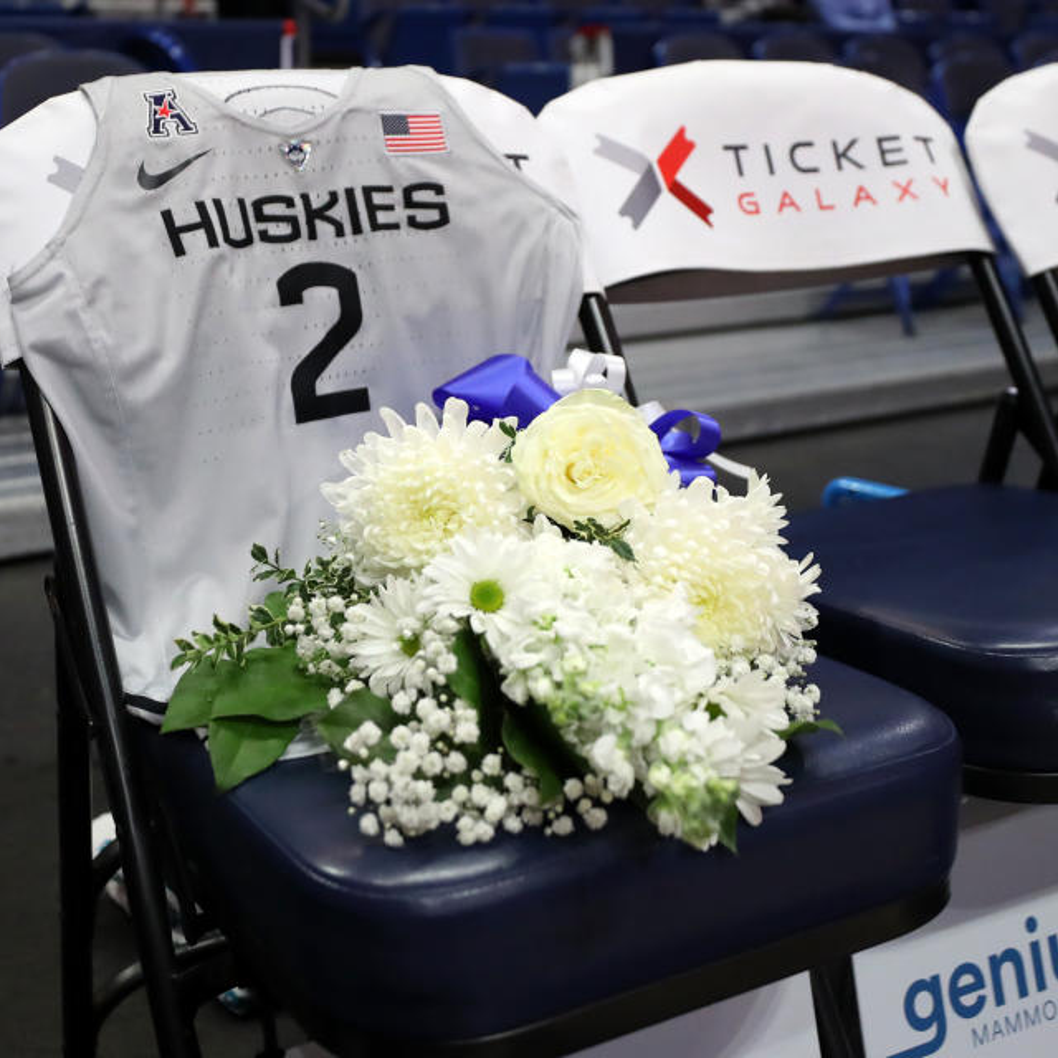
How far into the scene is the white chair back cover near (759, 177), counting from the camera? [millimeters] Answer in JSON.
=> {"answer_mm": 2100}
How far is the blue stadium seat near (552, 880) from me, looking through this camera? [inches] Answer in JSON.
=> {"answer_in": 50.2}
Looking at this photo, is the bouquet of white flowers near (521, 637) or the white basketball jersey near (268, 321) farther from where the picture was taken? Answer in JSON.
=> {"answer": "white basketball jersey"}
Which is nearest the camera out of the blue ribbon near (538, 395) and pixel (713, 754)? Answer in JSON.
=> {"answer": "pixel (713, 754)"}
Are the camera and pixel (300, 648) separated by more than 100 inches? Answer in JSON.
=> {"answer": false}
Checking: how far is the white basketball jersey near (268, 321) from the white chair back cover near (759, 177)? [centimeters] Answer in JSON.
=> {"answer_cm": 64.1}
